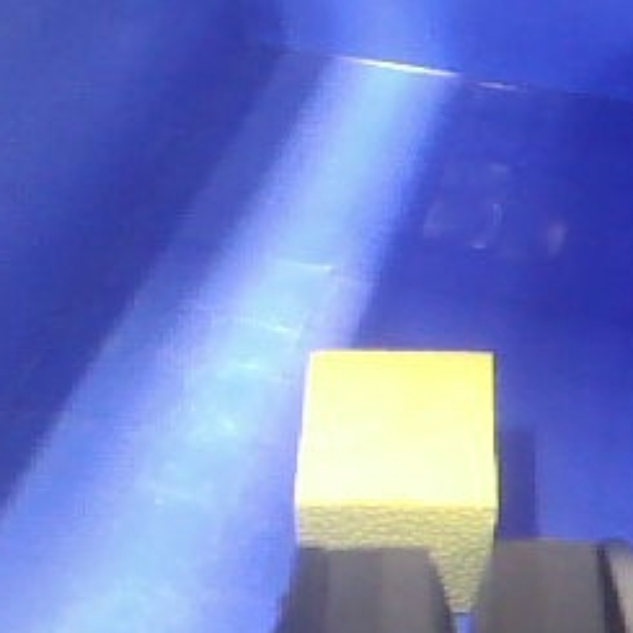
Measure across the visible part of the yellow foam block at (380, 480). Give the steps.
Actual size ≈ 5.7 cm
Edge pixels: (295, 480), (499, 480)
Size in pixels = 499 − 295 = 204 px
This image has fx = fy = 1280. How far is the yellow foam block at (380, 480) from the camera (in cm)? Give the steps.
Depth = focal length × actual size ÷ size in pixels = 1280 × 5.7 ÷ 204 = 35.8 cm
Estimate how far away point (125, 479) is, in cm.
42.8
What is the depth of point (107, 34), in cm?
48.3
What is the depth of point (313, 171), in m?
0.559
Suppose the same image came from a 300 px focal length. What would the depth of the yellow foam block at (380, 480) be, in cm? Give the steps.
Depth = focal length × actual size ÷ size in pixels = 300 × 5.7 ÷ 204 = 8.4 cm
